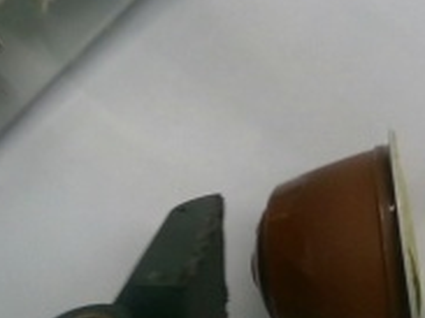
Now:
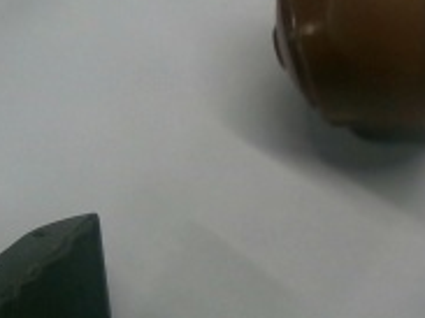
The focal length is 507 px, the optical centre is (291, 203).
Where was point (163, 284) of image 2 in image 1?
out of view
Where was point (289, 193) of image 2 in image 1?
out of view
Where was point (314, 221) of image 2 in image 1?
out of view
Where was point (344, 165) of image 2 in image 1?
out of view
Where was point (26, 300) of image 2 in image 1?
on the gripper
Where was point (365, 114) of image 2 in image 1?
out of view
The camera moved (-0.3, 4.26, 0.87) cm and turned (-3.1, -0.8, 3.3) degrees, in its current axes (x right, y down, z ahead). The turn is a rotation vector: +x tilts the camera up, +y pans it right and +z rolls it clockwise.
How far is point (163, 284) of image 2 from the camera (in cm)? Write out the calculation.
In image 1: out of view, so can't triangulate
Estimated depth ≈ 11.0 cm
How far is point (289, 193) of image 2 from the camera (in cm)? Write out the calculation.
In image 1: out of view, so can't triangulate
Estimated depth ≈ 11.7 cm
